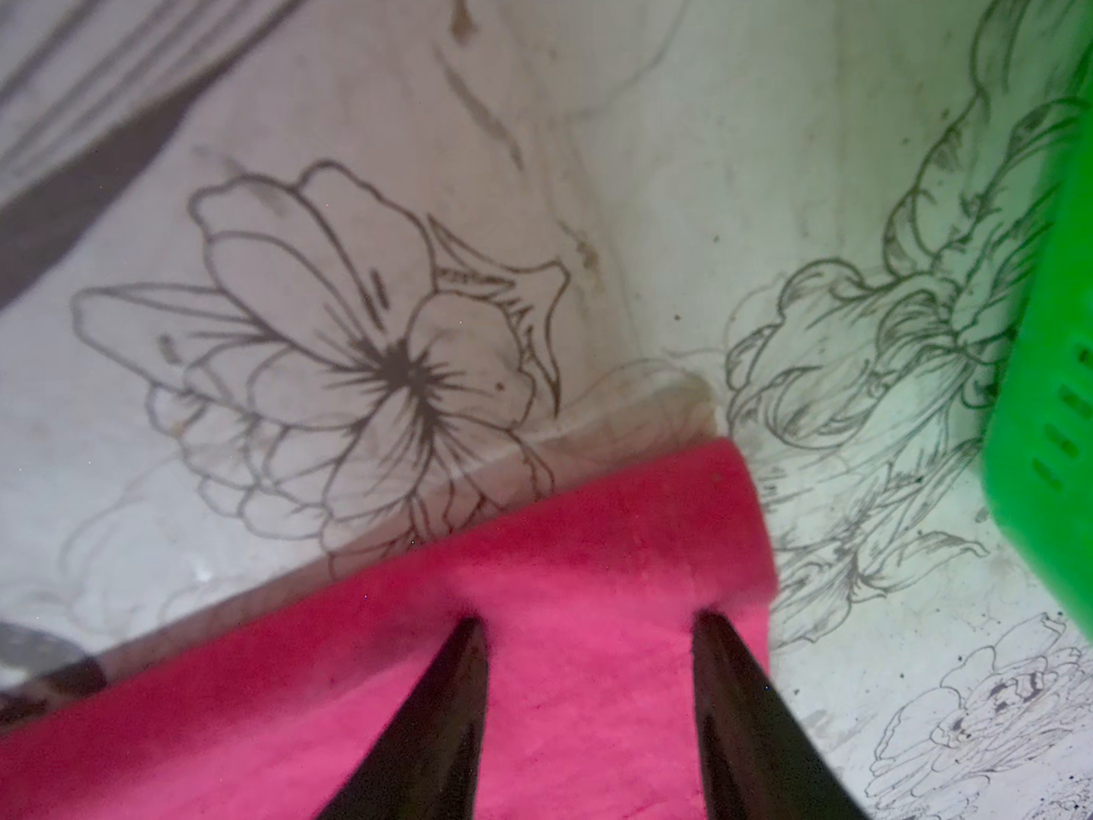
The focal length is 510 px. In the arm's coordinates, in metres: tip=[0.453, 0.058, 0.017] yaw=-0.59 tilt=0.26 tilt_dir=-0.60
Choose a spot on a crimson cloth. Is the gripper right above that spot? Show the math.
Crimson cloth: at (237, 732)
Spot straight below the gripper: (597, 646)
Gap right in the image ≈ -0.057 m
Gap up in the image ≈ 0.005 m (measured in the arm's xy plane; from this camera angle, the point appears below the landing spot)
Image right, in the arm's axes = (cos(yaw), sin(yaw)) = (cos(-0.59), sin(-0.59)) = (0.831, -0.556)
Image up, in the arm's axes = (-sin(yaw), cos(yaw)) = (0.556, 0.831)
Move = gap right · image right + gap up · image up = -0.057 · (0.831, -0.556) + 0.005 · (0.556, 0.831) = (-0.045, 0.036) m
Target = tip + move = (0.453, 0.058) + (-0.045, 0.036) = (0.408, 0.094) m
Length of the move = √((-0.045)² + 0.036²) = 0.058 m
Lined up (within 0.02 m)? 0.058 ≥ 0.02, so no
